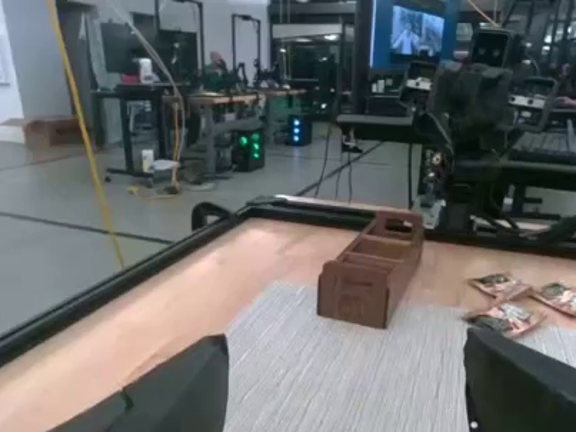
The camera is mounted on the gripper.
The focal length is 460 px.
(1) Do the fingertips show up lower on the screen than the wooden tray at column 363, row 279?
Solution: yes
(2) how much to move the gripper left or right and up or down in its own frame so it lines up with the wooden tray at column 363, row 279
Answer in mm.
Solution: right 57 millimeters; down 132 millimeters
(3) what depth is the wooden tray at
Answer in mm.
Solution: 497 millimeters
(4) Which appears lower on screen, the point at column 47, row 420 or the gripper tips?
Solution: the point at column 47, row 420
